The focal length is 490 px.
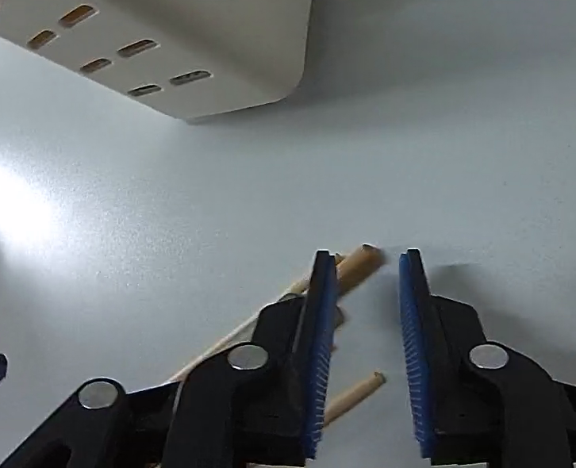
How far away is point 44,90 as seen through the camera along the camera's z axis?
0.36 m

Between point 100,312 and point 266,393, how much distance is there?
19.7 cm

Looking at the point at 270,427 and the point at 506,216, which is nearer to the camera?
the point at 270,427

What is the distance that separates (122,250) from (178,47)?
0.13 metres

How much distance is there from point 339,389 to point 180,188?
117mm

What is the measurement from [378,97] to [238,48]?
0.05 m

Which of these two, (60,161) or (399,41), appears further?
(60,161)

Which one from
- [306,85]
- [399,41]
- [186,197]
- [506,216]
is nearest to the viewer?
[506,216]

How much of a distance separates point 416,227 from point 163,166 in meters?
0.13

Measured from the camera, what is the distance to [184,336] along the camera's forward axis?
20.7cm

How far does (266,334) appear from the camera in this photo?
0.10m

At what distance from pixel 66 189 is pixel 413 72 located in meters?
0.24

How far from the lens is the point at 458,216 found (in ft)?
0.47

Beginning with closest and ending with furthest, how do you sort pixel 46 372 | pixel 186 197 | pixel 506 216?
1. pixel 506 216
2. pixel 186 197
3. pixel 46 372

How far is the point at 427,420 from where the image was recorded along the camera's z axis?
7.5 cm

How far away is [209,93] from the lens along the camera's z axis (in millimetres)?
186

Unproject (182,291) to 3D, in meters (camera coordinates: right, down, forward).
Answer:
(-0.047, 0.026, 0.211)

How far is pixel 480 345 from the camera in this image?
0.275ft

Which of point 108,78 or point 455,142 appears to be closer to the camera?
point 455,142

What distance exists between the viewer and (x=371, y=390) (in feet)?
0.49

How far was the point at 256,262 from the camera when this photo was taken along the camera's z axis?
18.7cm

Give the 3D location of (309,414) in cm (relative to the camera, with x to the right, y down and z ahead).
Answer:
(0.3, 3.0, 7.7)

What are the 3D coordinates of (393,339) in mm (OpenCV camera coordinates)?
(32, 34, 150)
